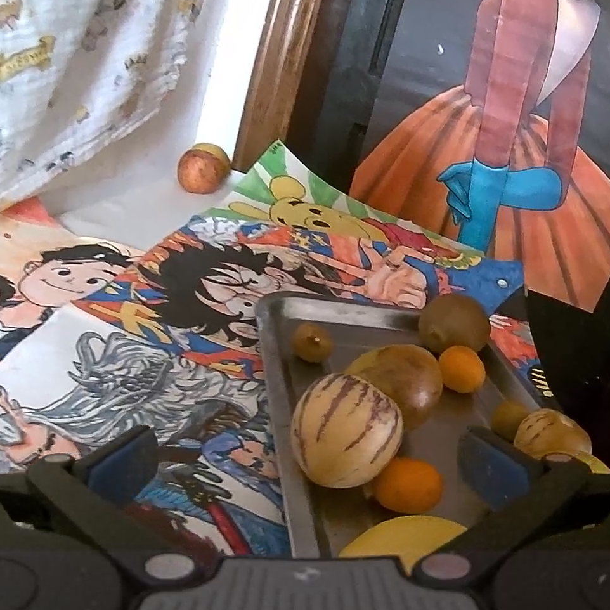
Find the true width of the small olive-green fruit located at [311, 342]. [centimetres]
~2.9 cm.
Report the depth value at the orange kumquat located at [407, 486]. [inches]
~8.1 in.
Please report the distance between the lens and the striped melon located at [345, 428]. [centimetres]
~19.5 cm.
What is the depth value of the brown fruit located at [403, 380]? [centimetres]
~24.7 cm.
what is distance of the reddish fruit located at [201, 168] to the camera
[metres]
~0.588 m.
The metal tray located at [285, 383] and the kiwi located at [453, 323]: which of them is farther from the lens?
The kiwi.
